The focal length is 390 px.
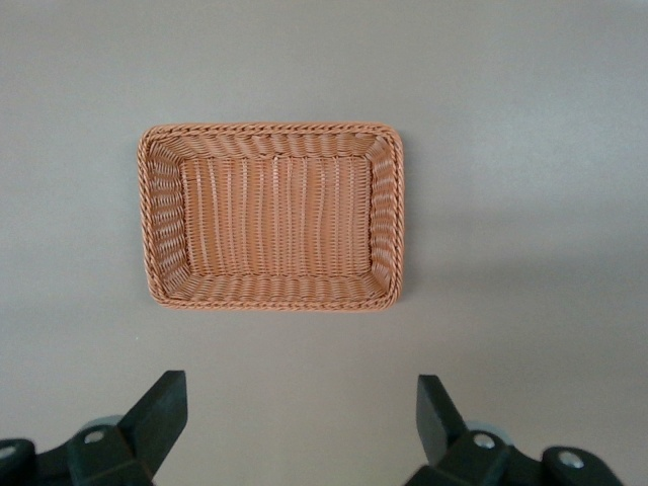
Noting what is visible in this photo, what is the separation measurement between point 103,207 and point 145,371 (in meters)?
0.262

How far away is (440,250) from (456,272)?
0.133 ft

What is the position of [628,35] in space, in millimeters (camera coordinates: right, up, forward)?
(406, 286, 527)

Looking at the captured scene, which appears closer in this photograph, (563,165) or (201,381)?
(563,165)

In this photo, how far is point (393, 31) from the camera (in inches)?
21.10

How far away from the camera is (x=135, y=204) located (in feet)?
1.905

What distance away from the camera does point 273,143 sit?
0.526m

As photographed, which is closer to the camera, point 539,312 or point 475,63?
point 475,63

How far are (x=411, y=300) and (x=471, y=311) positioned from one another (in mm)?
91

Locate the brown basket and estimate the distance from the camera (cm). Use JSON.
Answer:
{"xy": [272, 130], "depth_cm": 50.0}

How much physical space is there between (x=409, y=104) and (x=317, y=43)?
154 millimetres

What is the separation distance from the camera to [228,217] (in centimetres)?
57.2

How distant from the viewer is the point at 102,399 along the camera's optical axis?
0.624 m

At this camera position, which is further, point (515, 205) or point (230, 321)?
point (230, 321)

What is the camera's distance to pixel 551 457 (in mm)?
97

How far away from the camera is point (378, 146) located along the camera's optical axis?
20.43 inches

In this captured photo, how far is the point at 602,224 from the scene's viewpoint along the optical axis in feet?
1.847

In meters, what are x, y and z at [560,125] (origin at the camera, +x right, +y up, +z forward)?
(0.327, 0.172, 0.546)
